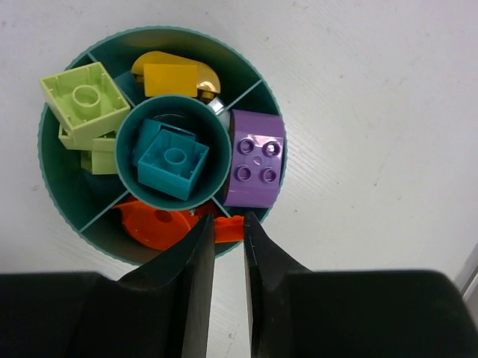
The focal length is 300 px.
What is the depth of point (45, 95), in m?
0.143
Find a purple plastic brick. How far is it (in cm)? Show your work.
Pixel: (258, 141)
Edge pixels: (251, 206), (258, 112)
Span in pixels = sqrt((258 - 251)**2 + (206 - 112)**2) = 94 px
Physical span ~ 6.0 cm
Depth = focal length * physical span / span in pixels = 300 * 6.0 / 94 = 19.1 cm
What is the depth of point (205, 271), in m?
0.100
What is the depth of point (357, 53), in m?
0.305
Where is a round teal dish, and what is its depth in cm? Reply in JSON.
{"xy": [84, 197], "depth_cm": 19.8}
